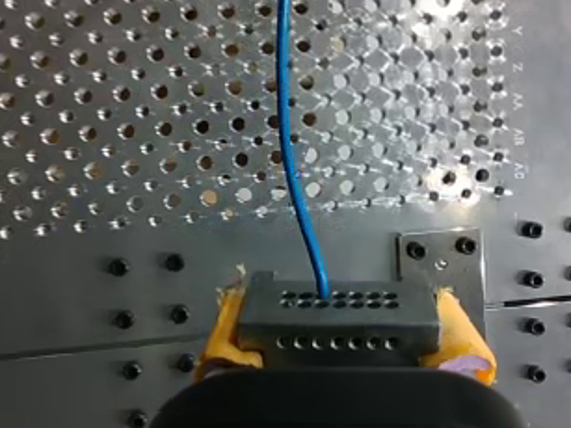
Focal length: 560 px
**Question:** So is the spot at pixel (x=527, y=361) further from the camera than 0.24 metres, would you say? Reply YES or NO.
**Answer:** YES

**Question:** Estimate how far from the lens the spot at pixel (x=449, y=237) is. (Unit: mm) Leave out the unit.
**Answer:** 322

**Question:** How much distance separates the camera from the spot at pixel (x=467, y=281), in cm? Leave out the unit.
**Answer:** 32.5

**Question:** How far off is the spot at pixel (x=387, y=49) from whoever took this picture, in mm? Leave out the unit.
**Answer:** 315

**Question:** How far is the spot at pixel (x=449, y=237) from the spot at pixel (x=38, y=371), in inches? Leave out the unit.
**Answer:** 9.8

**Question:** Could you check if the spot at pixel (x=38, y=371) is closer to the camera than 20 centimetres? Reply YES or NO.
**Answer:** NO

